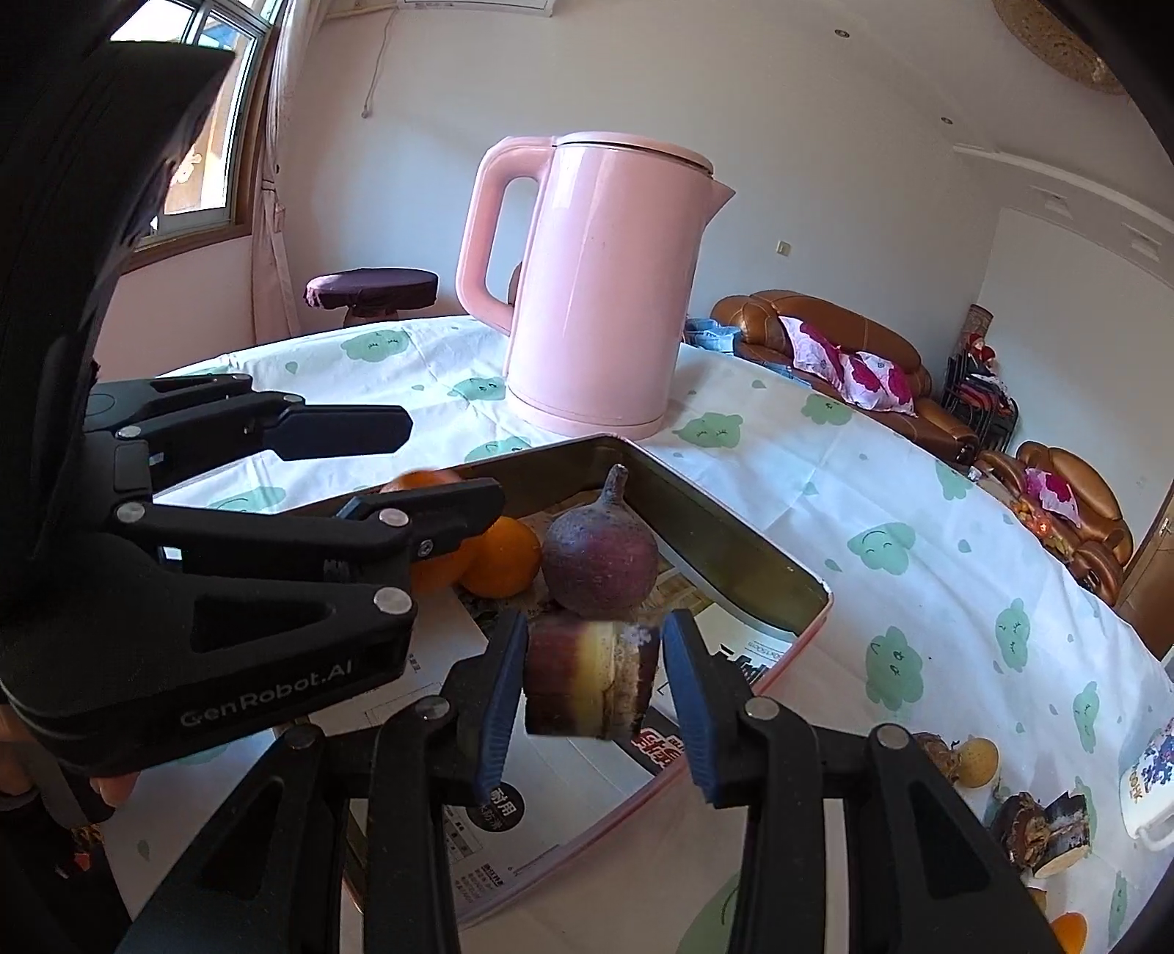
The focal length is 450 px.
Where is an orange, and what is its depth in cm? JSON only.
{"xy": [507, 561], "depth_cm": 17.7}
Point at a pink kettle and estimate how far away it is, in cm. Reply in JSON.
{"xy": [625, 210], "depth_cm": 25.2}
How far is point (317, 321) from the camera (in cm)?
185.4
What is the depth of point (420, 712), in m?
0.074
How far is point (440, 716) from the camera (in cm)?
7.4
